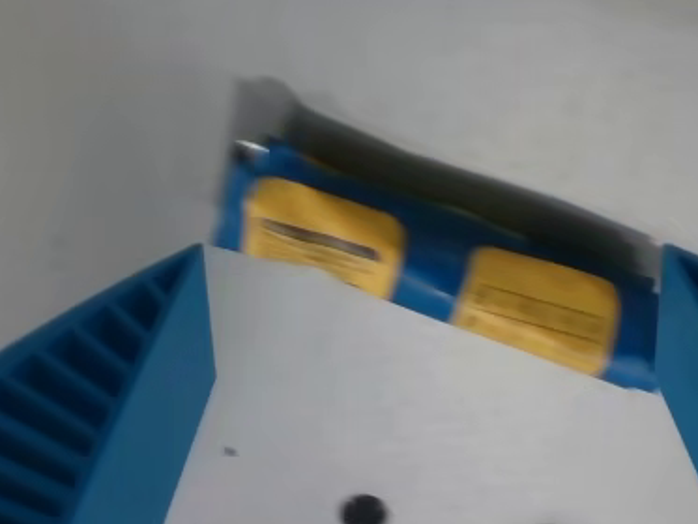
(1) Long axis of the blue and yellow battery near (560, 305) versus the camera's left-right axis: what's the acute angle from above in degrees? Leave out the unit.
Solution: 17
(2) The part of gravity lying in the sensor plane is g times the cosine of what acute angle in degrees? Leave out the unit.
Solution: 65
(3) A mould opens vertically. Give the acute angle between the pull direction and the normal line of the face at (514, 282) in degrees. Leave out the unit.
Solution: 36
